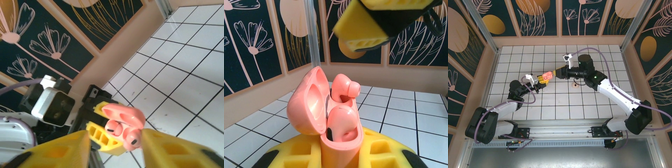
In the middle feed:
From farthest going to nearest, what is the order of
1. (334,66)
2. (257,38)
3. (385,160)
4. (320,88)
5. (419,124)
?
(334,66)
(257,38)
(419,124)
(320,88)
(385,160)

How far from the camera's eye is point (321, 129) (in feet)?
0.20

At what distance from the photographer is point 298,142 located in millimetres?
68

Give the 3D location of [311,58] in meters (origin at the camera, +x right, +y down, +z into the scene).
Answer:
(-0.153, -0.169, 0.897)

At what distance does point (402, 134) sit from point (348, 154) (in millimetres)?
412

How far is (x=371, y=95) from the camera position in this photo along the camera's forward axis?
0.65 meters

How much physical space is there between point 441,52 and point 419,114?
333mm

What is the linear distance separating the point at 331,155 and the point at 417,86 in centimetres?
76.4

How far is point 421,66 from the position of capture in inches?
26.16

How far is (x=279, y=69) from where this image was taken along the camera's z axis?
26.64 inches

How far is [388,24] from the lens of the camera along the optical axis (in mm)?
149

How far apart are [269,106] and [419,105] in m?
0.63

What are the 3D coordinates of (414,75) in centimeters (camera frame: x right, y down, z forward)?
(39.7, -4.5, 69.1)

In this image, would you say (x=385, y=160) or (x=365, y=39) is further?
(x=365, y=39)

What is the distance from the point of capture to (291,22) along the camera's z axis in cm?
71.6

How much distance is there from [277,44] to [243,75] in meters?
0.21

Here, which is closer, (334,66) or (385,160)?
(385,160)

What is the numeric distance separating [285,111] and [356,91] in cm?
53.7

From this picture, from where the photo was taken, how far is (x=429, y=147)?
355 mm

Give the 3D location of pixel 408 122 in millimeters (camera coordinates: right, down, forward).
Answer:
(241, 123, 451)

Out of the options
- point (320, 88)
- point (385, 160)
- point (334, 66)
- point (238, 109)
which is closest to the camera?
point (385, 160)

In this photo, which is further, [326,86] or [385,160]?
[326,86]

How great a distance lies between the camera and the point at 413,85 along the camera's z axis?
0.71m
